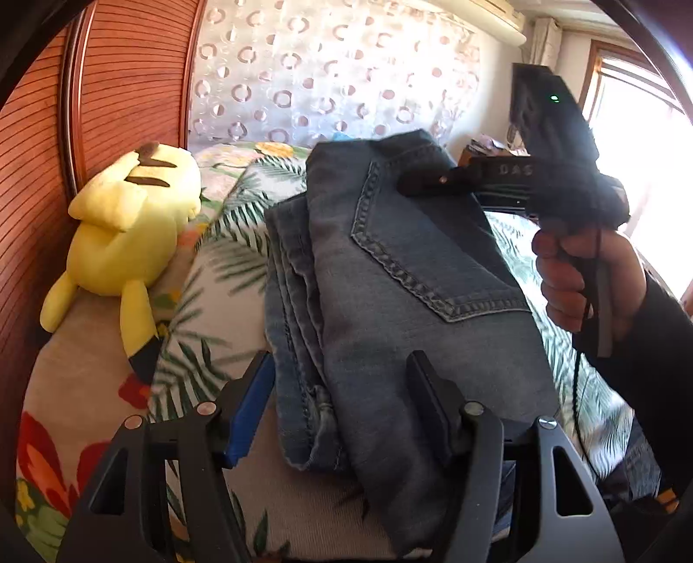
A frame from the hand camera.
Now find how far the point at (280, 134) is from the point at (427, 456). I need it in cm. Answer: It comes to 203.2 centimetres.
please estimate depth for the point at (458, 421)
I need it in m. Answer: I'd estimate 0.070 metres.
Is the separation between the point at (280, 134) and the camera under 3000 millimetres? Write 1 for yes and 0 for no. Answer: 1
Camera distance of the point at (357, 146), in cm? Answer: It's roughly 18.3 centimetres from the lens.
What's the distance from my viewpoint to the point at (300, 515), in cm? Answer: I'd say 8.5 centimetres.
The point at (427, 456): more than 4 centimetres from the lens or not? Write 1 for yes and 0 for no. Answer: 1
